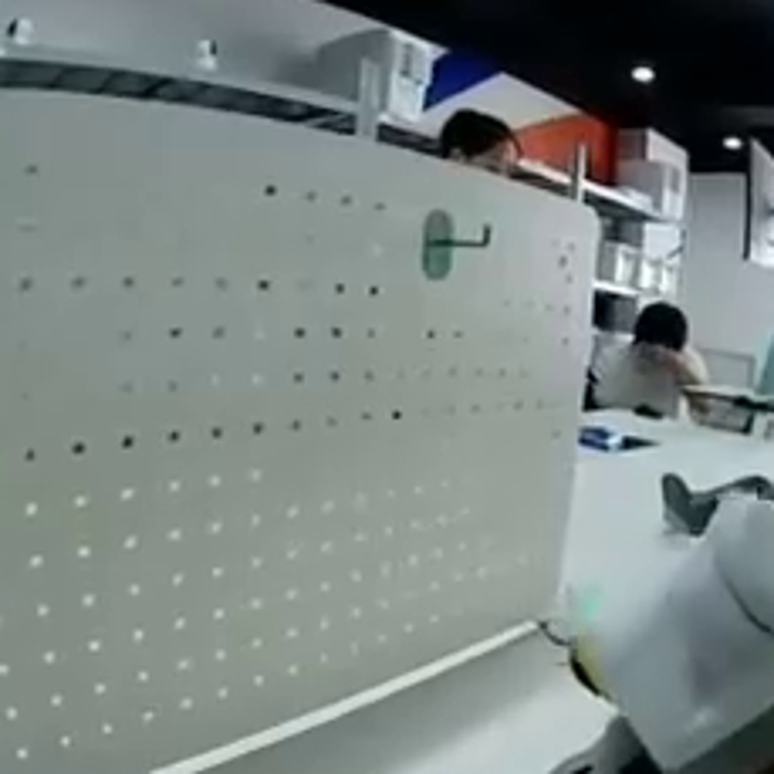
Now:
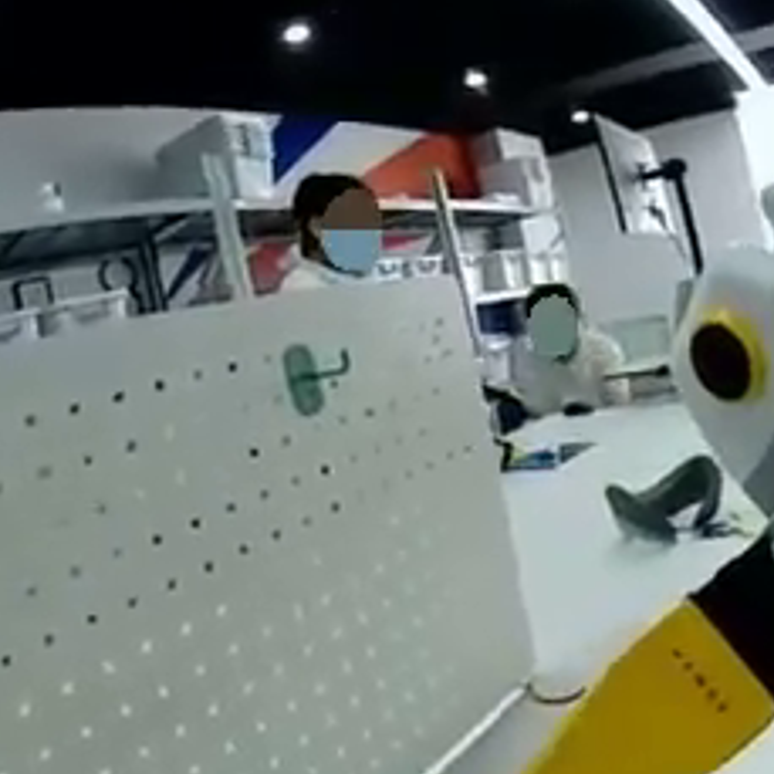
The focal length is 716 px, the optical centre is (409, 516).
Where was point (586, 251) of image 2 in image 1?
[700, 270]
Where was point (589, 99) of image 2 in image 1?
[747, 130]
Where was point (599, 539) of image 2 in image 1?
[649, 522]
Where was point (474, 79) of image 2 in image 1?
[642, 74]
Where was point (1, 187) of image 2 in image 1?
[160, 37]
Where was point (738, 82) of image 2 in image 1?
out of view
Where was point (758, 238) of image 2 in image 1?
out of view
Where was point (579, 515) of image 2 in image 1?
[628, 498]
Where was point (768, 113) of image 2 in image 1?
out of view
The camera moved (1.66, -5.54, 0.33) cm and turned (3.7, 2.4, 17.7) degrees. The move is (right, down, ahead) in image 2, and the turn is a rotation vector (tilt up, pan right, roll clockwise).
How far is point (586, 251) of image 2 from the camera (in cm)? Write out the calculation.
In image 1: (700, 270)
Lens distortion: too large to triangulate
Estimated depth ~ 526.6 cm
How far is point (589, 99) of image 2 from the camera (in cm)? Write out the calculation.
In image 1: (747, 130)
Lens distortion: too large to triangulate
Estimated depth ~ 482.0 cm
